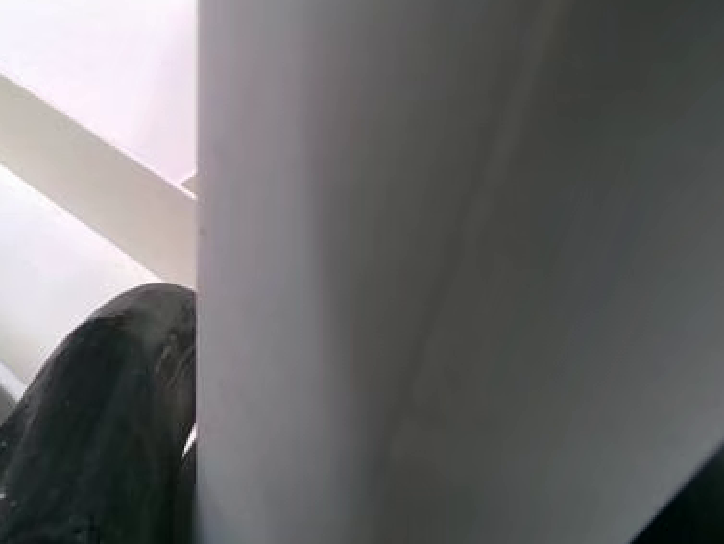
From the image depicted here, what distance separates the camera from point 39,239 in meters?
0.154

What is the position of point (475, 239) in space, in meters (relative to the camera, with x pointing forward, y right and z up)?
(0.053, 0.007, 0.002)

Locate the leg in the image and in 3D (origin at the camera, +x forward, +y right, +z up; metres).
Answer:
(496,202), at (0.051, 0.009, 0.005)

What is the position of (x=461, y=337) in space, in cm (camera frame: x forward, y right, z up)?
(5.6, 0.7, -0.5)

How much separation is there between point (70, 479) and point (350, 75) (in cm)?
3.6

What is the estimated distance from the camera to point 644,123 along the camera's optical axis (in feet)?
0.156

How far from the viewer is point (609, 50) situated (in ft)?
0.147

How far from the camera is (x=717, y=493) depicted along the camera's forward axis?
0.061 meters

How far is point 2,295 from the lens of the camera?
142mm

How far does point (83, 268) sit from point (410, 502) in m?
0.113

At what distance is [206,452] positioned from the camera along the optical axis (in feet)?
0.211

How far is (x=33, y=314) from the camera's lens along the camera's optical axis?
0.141 metres

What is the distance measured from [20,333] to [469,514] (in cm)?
10.8

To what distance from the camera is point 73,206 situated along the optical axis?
16.0 centimetres
